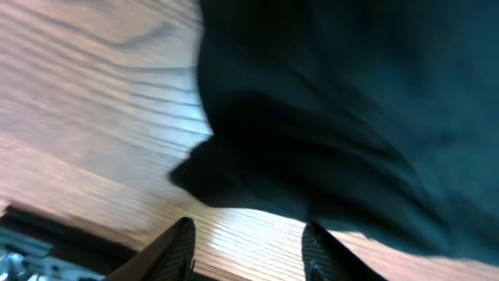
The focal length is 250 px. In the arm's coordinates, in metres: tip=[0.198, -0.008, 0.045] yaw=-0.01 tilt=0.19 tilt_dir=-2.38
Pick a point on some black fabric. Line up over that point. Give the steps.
Black fabric: at (351, 104)
Spot straight below the gripper: (263, 143)
Error right in the picture ≈ 0.041 m
Error up in the picture ≈ 0.029 m
Picture right, in the arm's axes = (cos(yaw), sin(yaw)) = (cos(-0.01), sin(-0.01)) = (1.000, -0.010)
Picture up, in the arm's axes = (-sin(yaw), cos(yaw)) = (0.010, 1.000)
Move = error right * picture right + error up * picture up = 0.041 * (1.000, -0.010) + 0.029 * (0.010, 1.000) = (0.041, 0.029) m
New position = tip + move = (0.198, -0.008) + (0.041, 0.029) = (0.239, 0.021) m
Distance to move = sqrt(0.041^2 + 0.029^2) = 0.050 m
Already lined up (within 0.02 m)? 0.050 >= 0.02, so no
